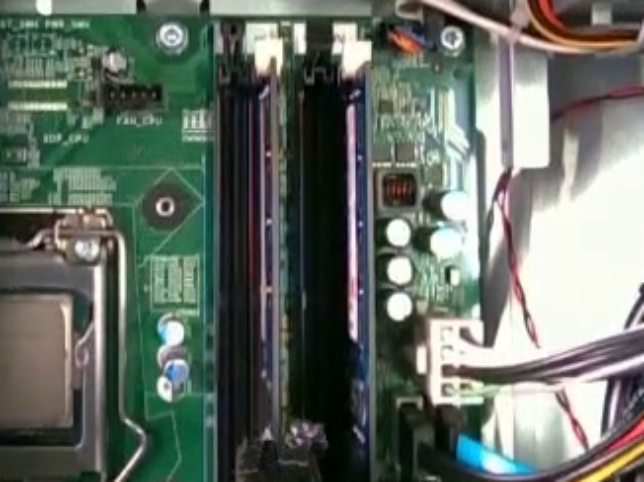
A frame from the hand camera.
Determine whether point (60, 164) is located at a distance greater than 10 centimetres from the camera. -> Yes.
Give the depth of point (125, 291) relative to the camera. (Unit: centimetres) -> 19.4 centimetres.
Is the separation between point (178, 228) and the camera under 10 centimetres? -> No.
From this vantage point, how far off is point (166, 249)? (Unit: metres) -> 0.197 metres.
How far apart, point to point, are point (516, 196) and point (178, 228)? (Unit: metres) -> 0.094 metres.
